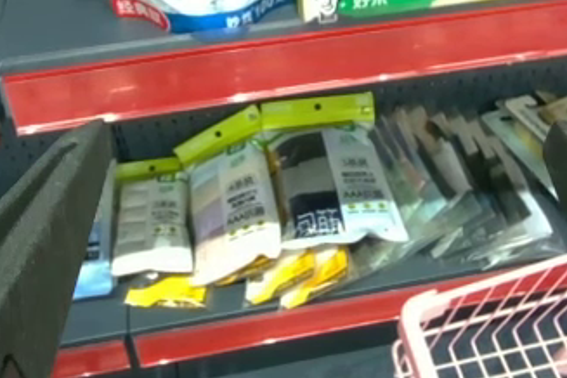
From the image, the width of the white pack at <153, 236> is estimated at 8 cm.
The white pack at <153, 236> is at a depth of 68 cm.
